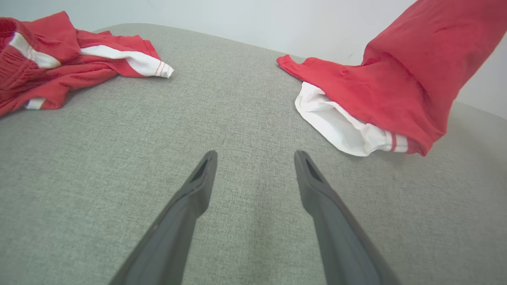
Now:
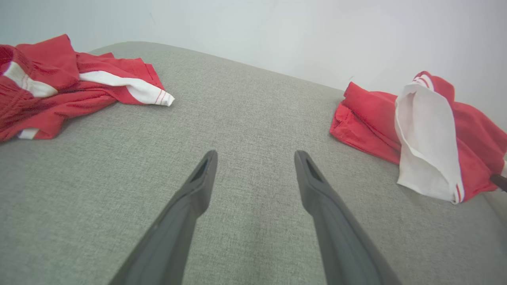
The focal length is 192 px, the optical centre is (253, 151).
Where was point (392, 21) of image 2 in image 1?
out of view
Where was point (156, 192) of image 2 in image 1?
[161, 153]
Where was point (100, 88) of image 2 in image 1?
[101, 62]
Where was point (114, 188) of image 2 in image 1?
[121, 150]
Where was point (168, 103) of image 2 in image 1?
[168, 75]
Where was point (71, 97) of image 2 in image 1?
[74, 69]
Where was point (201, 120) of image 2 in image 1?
[200, 91]
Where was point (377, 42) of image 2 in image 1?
[375, 18]
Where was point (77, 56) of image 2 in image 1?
[76, 32]
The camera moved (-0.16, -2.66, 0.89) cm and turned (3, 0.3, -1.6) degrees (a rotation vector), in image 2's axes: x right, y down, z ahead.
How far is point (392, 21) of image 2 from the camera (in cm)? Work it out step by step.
Same point in image 1: out of view, so can't triangulate
Estimated depth ≈ 49.2 cm
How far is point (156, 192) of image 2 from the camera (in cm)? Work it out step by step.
Same point in image 1: (161, 153)
Lens distortion: small
With the camera's turn undone = (161, 153) rotated by (-3, -0.3, 1.6) degrees = (159, 160)
Shift in y = 160 - 192 = -32 px
Pixels from centre = 160 - 151 = 9 px
Depth = (focal length × move down - pixels from centre × move ahead) / shift = (192 × (-2.66) - 9 × 0.89) / (-32) = (-510.72 - 8.01) / (-32) = -518.73 / (-32) = 16.2 cm
